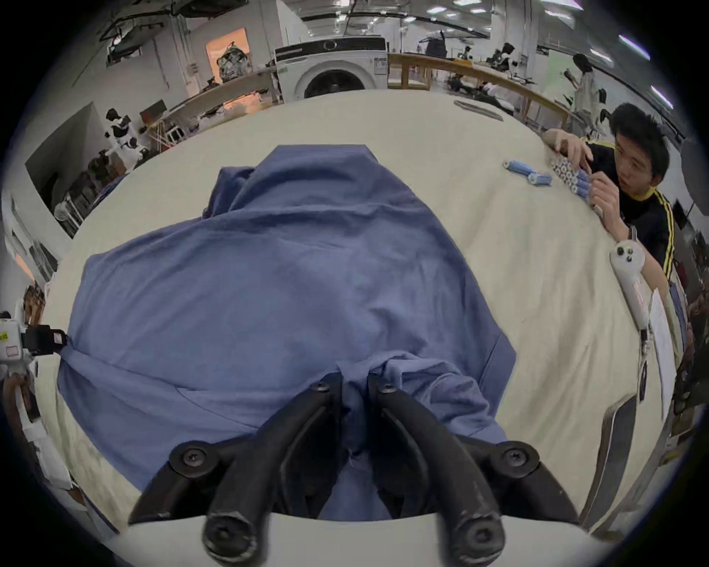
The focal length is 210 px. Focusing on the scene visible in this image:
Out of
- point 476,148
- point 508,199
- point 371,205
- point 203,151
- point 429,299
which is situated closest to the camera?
point 429,299

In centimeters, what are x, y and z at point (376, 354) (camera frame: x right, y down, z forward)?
(1.7, 5.6, 16.0)

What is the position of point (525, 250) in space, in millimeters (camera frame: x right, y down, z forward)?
(174, -33, 166)

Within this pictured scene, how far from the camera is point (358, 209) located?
181 millimetres

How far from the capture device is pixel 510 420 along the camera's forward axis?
9.9cm

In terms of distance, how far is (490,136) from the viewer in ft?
1.044

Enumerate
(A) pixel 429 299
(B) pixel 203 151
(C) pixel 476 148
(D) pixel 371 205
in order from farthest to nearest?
1. (B) pixel 203 151
2. (C) pixel 476 148
3. (D) pixel 371 205
4. (A) pixel 429 299

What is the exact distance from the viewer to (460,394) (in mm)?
137

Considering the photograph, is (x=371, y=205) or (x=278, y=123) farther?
(x=278, y=123)

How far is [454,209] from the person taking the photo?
19.5 centimetres

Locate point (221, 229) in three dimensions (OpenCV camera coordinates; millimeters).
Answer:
(-169, -69, 228)

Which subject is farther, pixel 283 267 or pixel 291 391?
pixel 283 267

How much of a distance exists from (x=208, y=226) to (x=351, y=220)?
0.636ft

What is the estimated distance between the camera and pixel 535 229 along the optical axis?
180 mm

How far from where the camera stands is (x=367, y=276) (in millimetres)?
155

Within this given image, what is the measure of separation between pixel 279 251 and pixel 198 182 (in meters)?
0.256

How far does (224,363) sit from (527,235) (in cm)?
34.2

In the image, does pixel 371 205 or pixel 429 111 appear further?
pixel 429 111

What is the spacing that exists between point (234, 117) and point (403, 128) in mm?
1645

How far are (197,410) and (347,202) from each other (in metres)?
0.256

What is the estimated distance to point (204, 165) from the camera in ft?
1.039

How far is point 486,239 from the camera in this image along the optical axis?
17.5 cm

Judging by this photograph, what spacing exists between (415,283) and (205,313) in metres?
0.214
